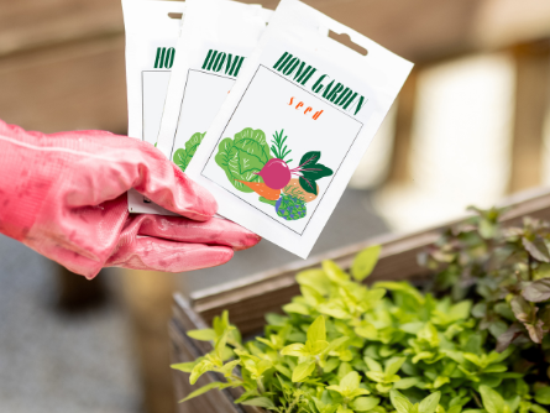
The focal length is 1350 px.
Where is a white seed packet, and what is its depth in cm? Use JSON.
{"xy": [296, 126], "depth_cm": 93.3}
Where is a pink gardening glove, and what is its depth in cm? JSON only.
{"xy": [80, 197], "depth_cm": 88.7}
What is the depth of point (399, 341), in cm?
97.6
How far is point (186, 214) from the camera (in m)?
0.916
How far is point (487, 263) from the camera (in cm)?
103.7
